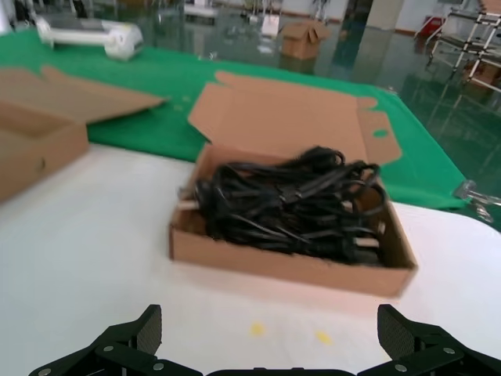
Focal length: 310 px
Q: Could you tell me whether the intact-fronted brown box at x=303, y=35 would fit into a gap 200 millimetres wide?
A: no
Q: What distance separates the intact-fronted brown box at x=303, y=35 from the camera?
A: approx. 3.112 metres
